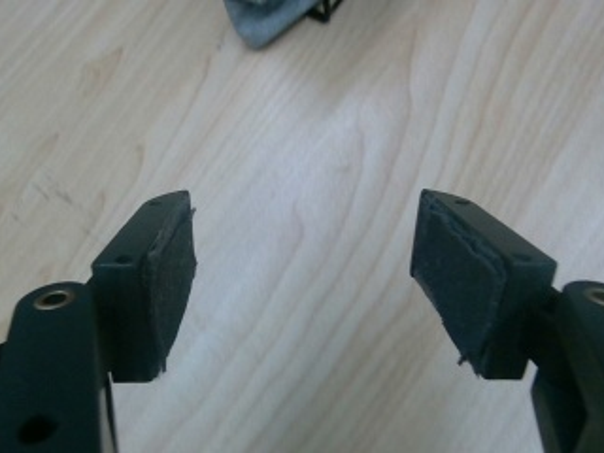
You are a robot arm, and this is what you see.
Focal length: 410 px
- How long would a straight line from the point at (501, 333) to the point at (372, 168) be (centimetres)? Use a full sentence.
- Measured point to point, the point at (501, 333) and the point at (372, 168) are 12.1 cm apart.
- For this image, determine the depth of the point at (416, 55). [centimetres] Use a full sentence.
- In this image, the depth of the point at (416, 55) is roughly 20.7 cm.
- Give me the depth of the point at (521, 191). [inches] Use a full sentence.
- The camera is separated from the point at (521, 191) by 6.9 in.
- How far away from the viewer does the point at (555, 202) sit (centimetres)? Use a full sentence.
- The camera is separated from the point at (555, 202) by 17.2 cm.
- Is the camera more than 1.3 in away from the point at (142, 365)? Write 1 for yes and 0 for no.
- 1
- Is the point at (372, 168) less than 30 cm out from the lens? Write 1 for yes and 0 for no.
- 1
